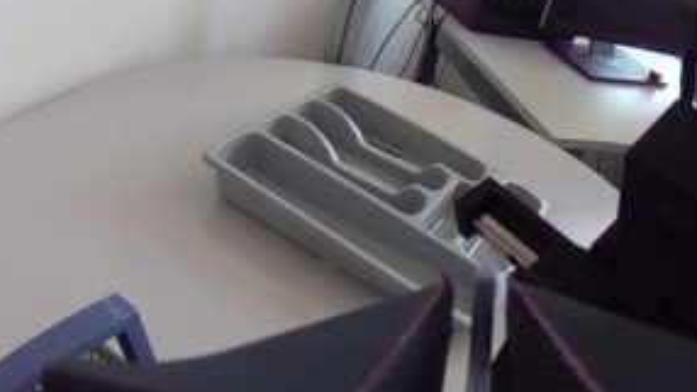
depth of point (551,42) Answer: I'd say 55.7 inches.
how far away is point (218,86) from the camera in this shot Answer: Looks like 33.8 inches.
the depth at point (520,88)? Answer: The depth is 43.7 inches.
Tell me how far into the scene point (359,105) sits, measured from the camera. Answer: The depth is 31.8 inches.
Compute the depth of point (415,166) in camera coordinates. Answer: That's 29.2 inches.
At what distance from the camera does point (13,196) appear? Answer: Somewhere near 22.3 inches.
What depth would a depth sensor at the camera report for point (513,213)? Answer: The camera is 7.9 inches from point (513,213).
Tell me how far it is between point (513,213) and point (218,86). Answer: My estimate is 28.9 inches.
